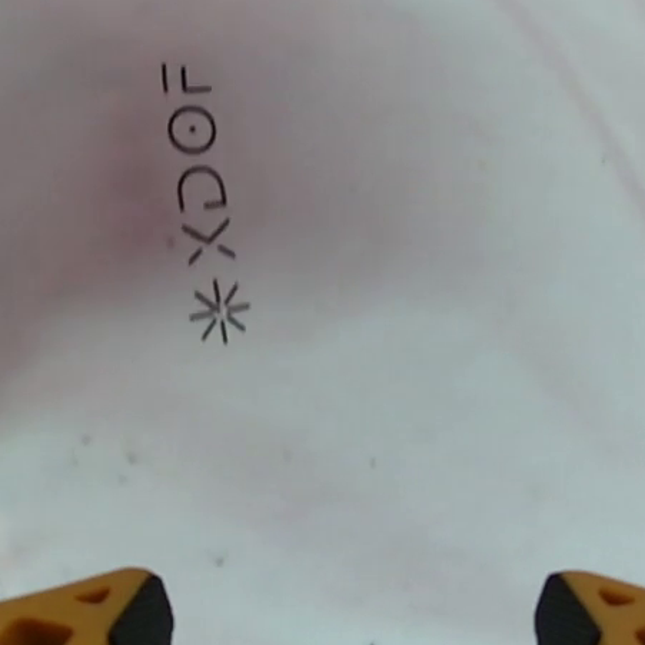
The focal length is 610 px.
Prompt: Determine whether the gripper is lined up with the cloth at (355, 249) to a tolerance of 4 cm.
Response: yes

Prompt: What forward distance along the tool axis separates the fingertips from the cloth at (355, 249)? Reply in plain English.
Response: Depth-wise, along the approach, the cloth at (355, 249) lies in front of the fingers by 10.9 cm.

